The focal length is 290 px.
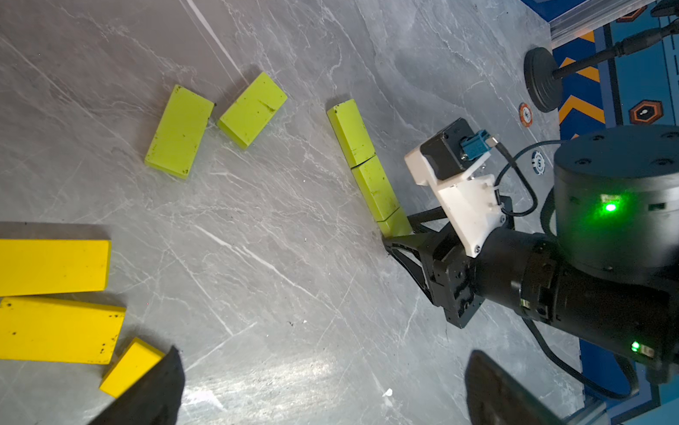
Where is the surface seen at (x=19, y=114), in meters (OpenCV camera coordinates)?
(-0.201, -0.058, 0.171)

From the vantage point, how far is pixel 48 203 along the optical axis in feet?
0.578

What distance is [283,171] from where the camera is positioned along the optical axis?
26.6 cm

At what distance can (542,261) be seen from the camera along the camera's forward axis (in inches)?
8.55

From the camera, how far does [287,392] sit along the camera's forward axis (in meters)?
0.254

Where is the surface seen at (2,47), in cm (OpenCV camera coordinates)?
(-21.1, -9.7, 16.9)

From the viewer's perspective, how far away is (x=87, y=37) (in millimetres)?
192

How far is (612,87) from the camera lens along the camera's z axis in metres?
0.591

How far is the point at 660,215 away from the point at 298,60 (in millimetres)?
277

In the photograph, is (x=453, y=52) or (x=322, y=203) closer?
(x=322, y=203)

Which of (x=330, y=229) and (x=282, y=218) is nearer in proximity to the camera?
(x=282, y=218)

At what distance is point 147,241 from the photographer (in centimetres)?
20.4

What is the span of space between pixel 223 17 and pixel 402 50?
0.220 m

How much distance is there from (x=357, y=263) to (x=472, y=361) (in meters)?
0.206

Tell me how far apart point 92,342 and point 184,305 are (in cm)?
5.5

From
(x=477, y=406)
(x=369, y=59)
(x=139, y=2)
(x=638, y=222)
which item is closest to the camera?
(x=477, y=406)

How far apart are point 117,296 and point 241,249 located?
3.44 inches

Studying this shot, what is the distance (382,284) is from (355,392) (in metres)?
0.100

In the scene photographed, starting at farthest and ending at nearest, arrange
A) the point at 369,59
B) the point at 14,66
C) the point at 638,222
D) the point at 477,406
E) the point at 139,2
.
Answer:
1. the point at 369,59
2. the point at 139,2
3. the point at 14,66
4. the point at 638,222
5. the point at 477,406

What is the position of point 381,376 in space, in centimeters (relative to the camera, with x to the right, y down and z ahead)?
(4.2, 15.9, 30.9)

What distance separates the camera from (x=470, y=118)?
434mm

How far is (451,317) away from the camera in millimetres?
255

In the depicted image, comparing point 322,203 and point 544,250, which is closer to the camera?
point 544,250
